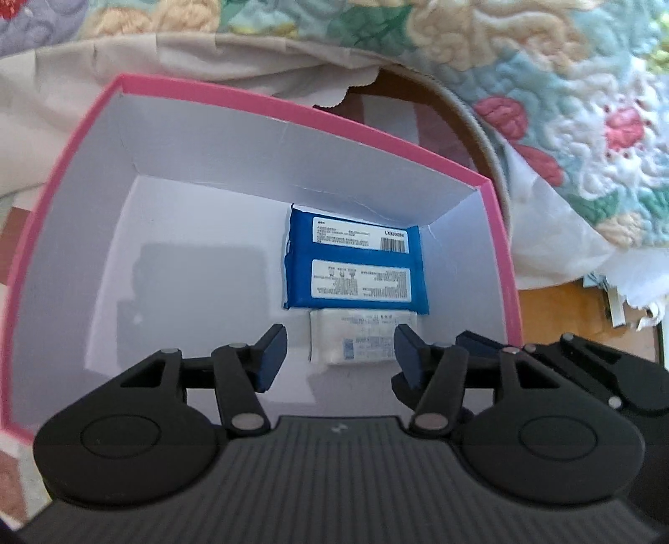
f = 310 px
Work out which of the flowered quilt at (564, 104) and the blue tissue pack at (356, 263) is closer to the camera.
(A) the flowered quilt
(B) the blue tissue pack
-> A
Which has the larger depth value, the pink box at (267, 100) or the smaller white pack at (359, 339)?
(A) the pink box
(B) the smaller white pack
-> B
What's the actual width across the blue tissue pack at (356, 263)?
(A) 166 millimeters
(B) 76 millimeters
(C) 16 millimeters
(D) 35 millimeters
-> B
how far away is the flowered quilt at (564, 104) from the white cloth at (556, 242)
(A) 160 millimeters
(B) 396 millimeters
(C) 252 millimeters
(D) 624 millimeters
-> A
If I'm looking through this camera, how far away is the white cloth at (556, 242)?
(A) 774 millimeters
(B) 380 millimeters
(C) 266 millimeters
(D) 542 millimeters
-> C
